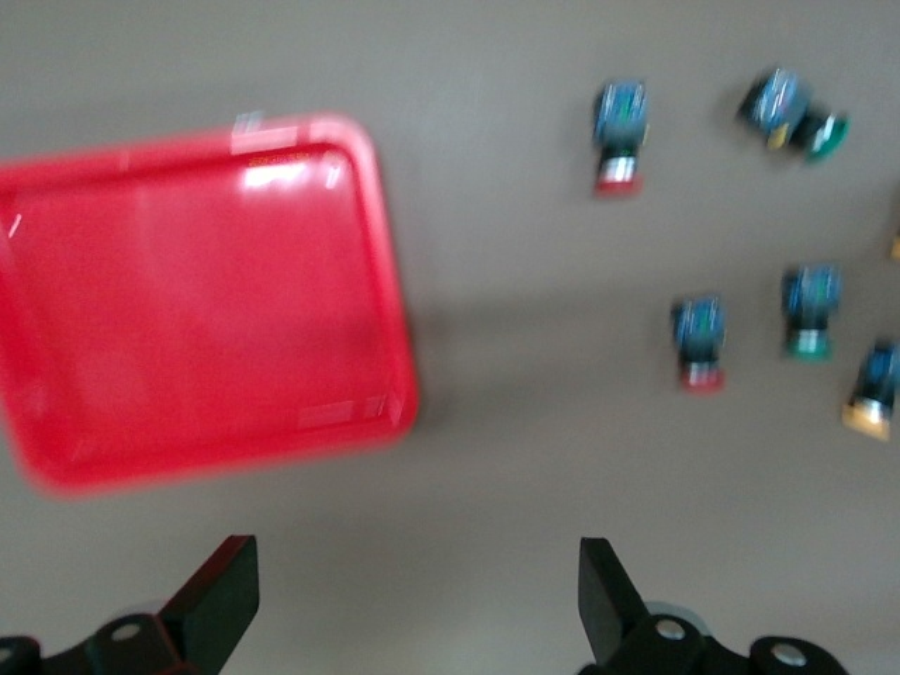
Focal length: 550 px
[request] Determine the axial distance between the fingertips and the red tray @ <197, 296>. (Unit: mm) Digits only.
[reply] 295
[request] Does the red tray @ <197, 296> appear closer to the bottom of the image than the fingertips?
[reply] no
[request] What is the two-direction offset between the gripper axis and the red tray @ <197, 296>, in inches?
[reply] left 8, up 3
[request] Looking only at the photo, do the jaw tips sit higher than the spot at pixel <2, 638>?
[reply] yes
